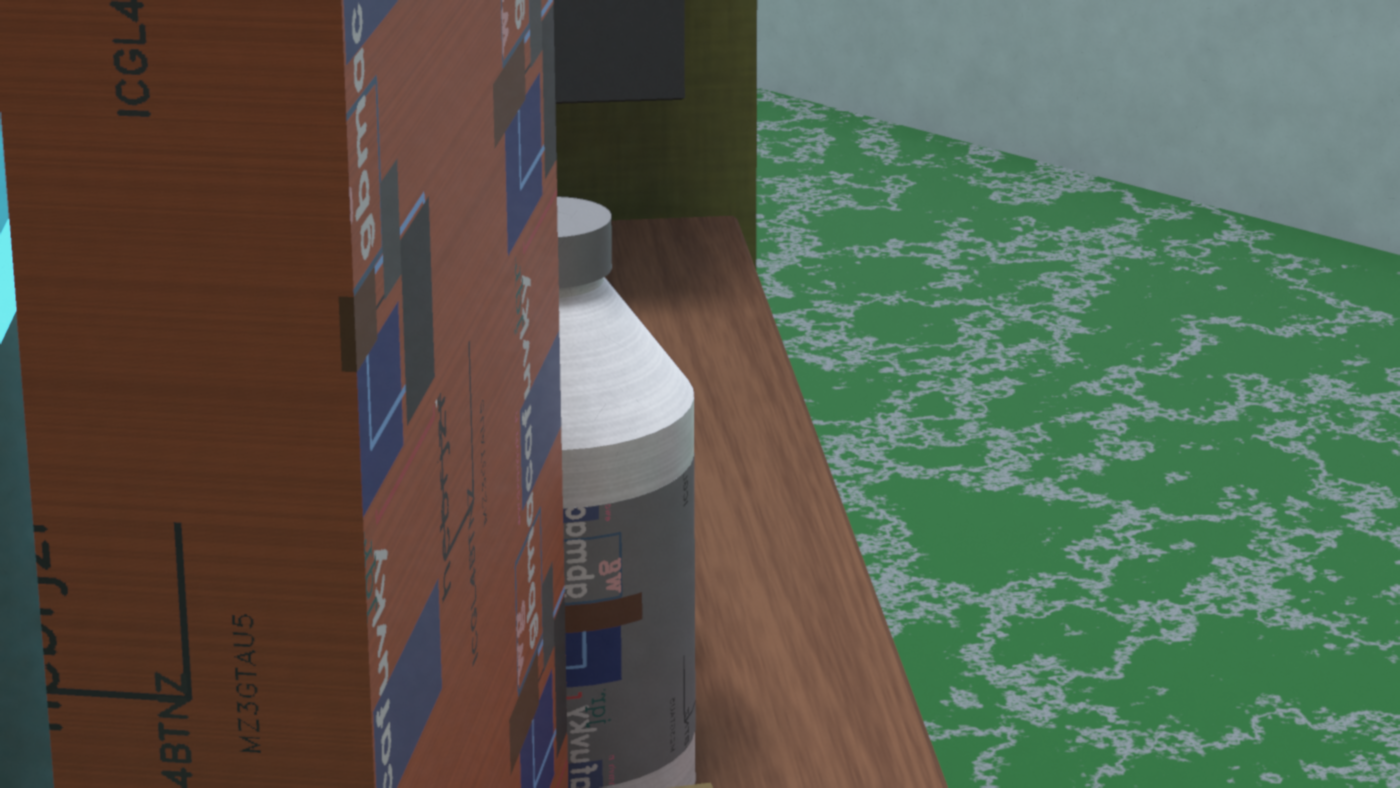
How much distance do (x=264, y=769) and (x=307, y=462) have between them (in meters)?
0.062

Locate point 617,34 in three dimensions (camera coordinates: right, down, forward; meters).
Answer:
(-0.027, -0.117, 1.155)

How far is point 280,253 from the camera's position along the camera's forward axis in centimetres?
60.4

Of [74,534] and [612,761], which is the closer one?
[74,534]

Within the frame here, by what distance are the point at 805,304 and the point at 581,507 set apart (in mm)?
2703

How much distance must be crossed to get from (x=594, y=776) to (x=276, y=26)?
13.08 inches

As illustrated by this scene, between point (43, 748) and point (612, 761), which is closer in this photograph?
point (43, 748)

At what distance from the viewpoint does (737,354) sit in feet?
3.926

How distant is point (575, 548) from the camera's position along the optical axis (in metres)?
0.855

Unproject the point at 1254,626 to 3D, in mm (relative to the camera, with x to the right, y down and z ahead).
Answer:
(446, 187, 2859)

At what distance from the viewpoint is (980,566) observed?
2.968 m

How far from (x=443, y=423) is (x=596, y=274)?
17.4 centimetres

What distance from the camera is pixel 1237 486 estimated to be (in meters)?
3.122

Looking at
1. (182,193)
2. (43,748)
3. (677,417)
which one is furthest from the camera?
(677,417)

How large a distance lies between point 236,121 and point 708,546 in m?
0.471

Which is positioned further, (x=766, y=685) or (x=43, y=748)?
(x=766, y=685)

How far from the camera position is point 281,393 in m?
0.614

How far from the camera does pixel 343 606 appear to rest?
627 mm

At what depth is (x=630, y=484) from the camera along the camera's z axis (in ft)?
2.806

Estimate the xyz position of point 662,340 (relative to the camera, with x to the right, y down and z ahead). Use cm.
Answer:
(-1.3, -1.8, 120.9)

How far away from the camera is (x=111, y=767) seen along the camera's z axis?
64.6 centimetres

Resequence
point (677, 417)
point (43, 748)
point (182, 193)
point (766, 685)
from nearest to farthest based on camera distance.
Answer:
1. point (182, 193)
2. point (43, 748)
3. point (677, 417)
4. point (766, 685)

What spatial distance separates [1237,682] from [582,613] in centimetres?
196.3
